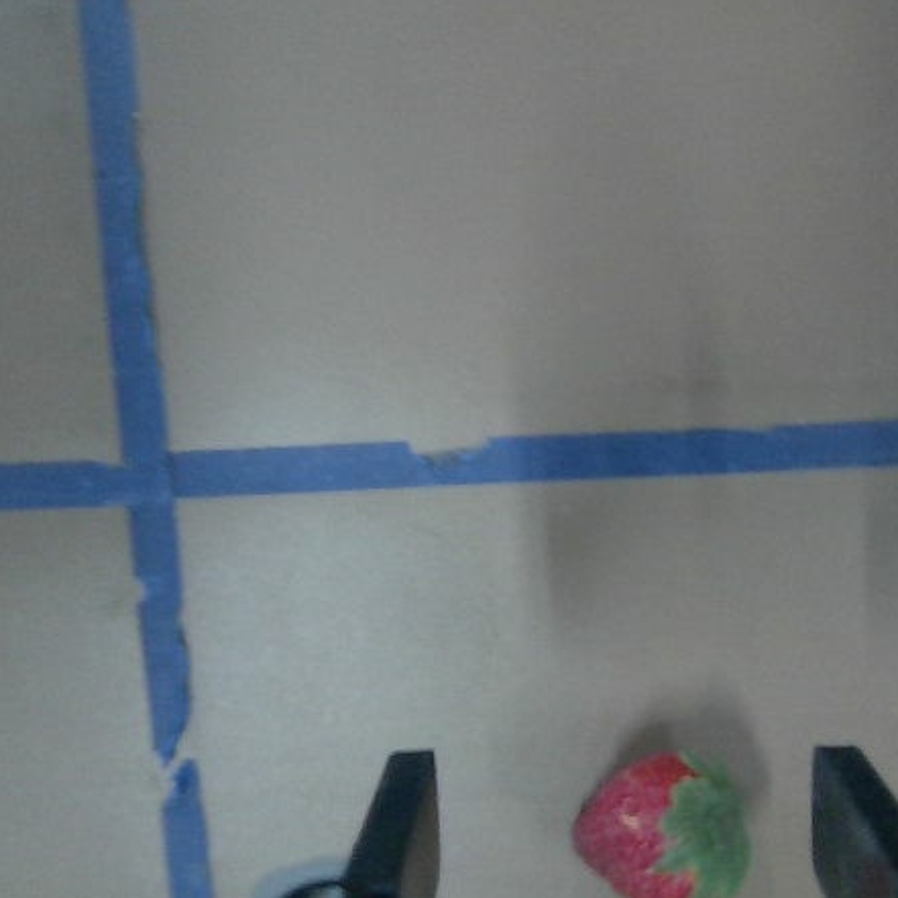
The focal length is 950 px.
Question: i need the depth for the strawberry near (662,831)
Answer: 7.2 in or so.

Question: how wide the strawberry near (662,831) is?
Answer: It measures about 1.3 in.

